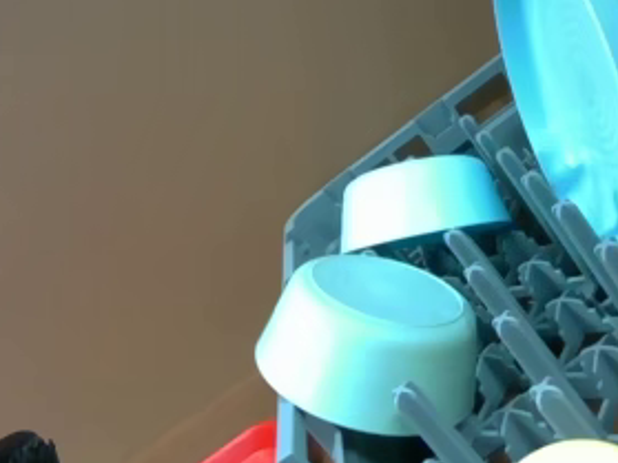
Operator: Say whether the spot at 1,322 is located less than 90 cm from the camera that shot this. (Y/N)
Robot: Y
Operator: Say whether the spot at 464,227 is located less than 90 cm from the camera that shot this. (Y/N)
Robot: Y
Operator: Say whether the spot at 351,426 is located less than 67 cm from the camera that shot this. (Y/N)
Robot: Y
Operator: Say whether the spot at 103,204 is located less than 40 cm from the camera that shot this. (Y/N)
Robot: N
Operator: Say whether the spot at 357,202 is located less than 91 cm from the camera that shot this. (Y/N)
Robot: Y
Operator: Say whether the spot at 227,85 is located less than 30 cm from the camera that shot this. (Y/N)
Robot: N
